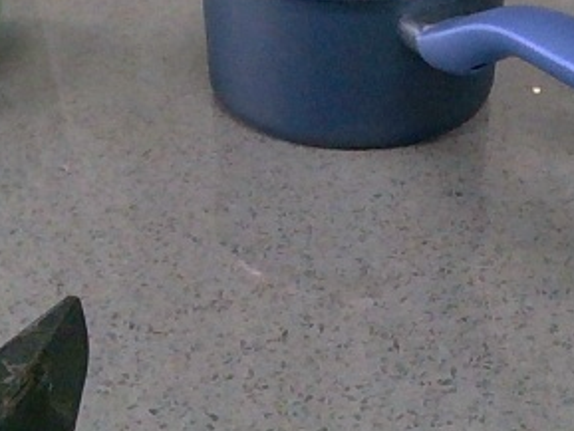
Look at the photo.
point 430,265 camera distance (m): 0.32
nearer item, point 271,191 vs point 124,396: point 124,396
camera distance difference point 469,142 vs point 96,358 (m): 0.11
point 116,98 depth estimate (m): 0.44
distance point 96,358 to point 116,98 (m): 0.20
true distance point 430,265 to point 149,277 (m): 0.11
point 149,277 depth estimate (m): 0.32
